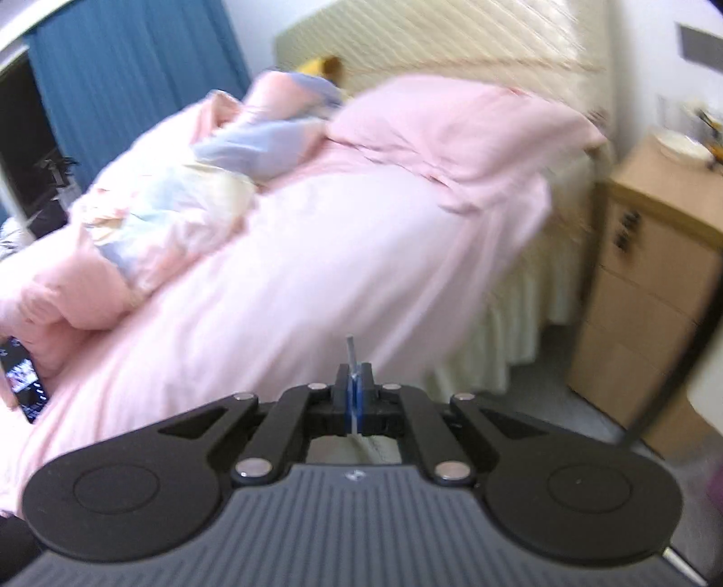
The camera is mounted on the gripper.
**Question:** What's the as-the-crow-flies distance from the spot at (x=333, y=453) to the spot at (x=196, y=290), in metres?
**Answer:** 0.323m

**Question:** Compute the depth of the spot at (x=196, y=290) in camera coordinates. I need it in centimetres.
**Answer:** 47.1cm

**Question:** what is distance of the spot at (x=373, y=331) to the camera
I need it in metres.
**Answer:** 0.409m

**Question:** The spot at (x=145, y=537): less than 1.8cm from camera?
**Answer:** no

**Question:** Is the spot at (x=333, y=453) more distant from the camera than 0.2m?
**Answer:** yes

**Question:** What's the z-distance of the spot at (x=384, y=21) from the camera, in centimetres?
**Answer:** 87.3cm

